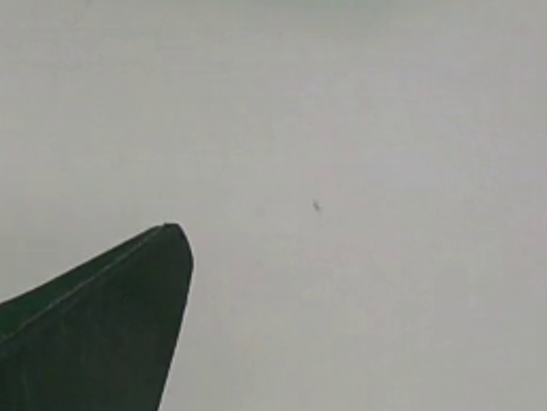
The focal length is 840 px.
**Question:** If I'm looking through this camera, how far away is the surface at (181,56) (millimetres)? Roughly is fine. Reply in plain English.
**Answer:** Roughly 535 millimetres from the viewpoint.

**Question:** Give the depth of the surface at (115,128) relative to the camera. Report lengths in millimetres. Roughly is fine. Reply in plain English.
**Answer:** It's roughly 506 millimetres from the lens.

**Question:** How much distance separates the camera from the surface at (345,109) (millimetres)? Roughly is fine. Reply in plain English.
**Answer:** It's about 534 millimetres away.

